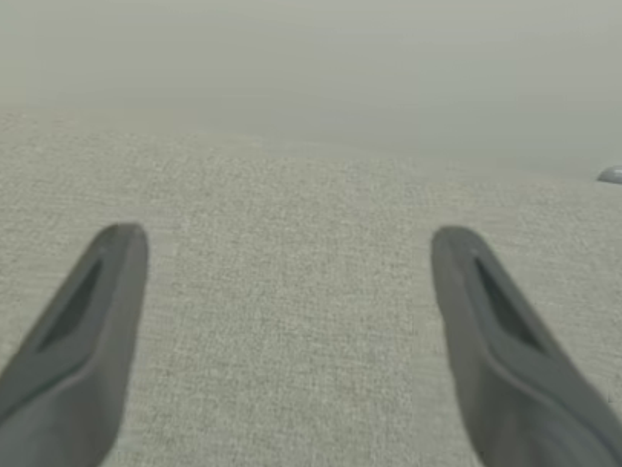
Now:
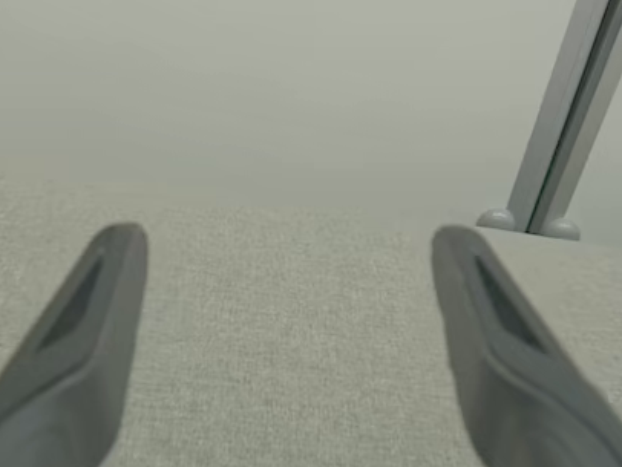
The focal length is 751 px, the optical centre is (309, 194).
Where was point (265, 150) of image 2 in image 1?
[381, 104]
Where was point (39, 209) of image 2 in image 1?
[191, 163]
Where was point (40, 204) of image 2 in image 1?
[192, 158]
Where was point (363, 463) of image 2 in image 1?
hidden
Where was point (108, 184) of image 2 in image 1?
[251, 139]
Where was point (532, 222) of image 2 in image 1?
out of view
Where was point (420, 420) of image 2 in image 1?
[592, 376]
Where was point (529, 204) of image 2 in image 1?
out of view
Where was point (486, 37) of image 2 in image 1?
out of view
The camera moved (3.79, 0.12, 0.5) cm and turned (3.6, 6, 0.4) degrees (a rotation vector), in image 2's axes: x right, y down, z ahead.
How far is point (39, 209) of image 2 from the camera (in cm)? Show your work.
Same point in image 1: (191, 163)
Lens distortion: small
With the camera's turn undone = (191, 163) rotated by (-3.6, -6, -0.4) degrees = (109, 211)
Shift in x = 109 − 39 = 70 px
Pixels from centre = 109 − 309 = -200 px
Depth = (focal length × move right − pixels from centre × move ahead) / shift = (751 × 3.79 − (-200) × 0.5) / 70 = (2846.29 − (-100)) / 70 = 2946.29 / 70 = 42.1 cm
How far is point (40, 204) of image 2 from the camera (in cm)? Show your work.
Same point in image 1: (192, 158)
Lens distortion: small
With the camera's turn undone = (192, 158) rotated by (-3.6, -6, -0.4) degrees = (110, 206)
Shift in x = 110 − 40 = 70 px
Pixels from centre = 110 − 309 = -199 px
Depth = (focal length × move right − pixels from centre × move ahead) / shift = (751 × 3.79 − (-199) × 0.5) / 70 = (2846.29 − (-99.5)) / 70 = 2945.79 / 70 = 42.1 cm
